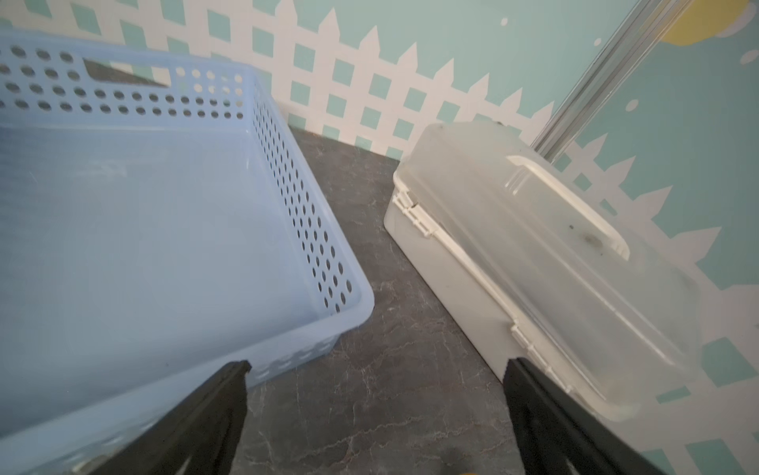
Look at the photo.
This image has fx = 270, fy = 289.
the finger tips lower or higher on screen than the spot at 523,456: higher
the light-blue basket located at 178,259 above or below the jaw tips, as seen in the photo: above
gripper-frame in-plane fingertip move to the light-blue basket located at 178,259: 17.1 centimeters to the left / 3.6 centimeters down
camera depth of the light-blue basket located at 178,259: 23.0 centimeters
